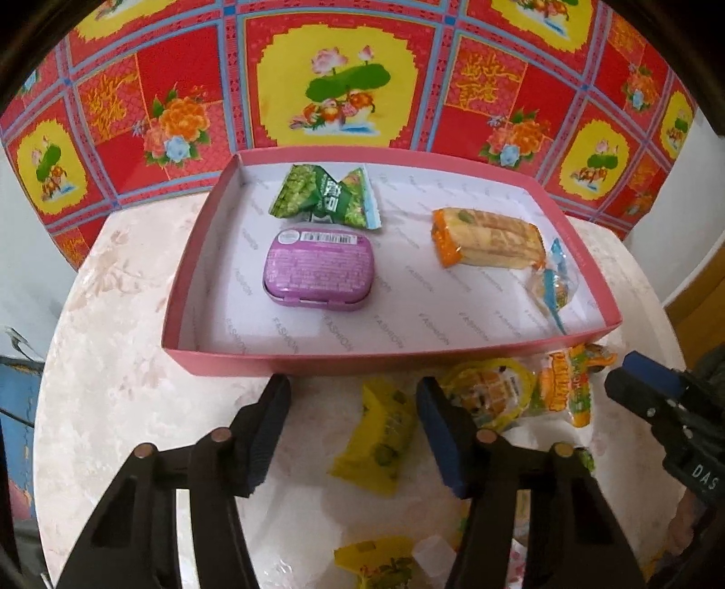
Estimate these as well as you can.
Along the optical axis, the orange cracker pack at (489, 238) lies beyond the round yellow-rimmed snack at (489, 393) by 0.05 meters.
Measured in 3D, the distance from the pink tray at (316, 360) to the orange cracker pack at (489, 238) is 0.14 meters.
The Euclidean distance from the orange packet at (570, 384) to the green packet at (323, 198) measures 0.17 meters.
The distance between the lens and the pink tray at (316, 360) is 0.11 meters.
